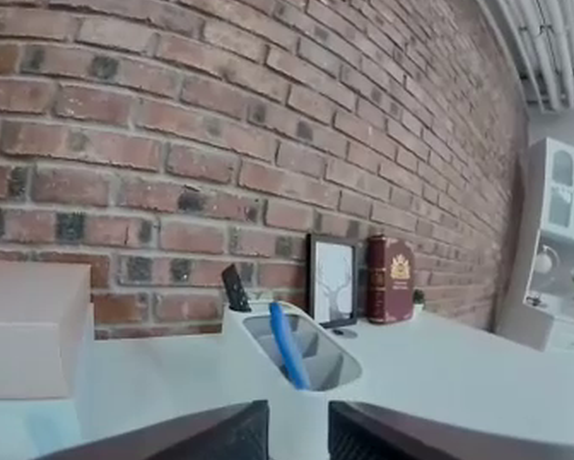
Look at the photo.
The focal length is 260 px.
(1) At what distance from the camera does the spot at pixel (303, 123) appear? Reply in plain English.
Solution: The depth of the spot at pixel (303, 123) is 52.4 cm.
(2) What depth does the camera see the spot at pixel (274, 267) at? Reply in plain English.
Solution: Along the camera's viewing axis, the spot at pixel (274, 267) is 51.1 cm out.
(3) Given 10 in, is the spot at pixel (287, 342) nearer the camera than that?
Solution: yep
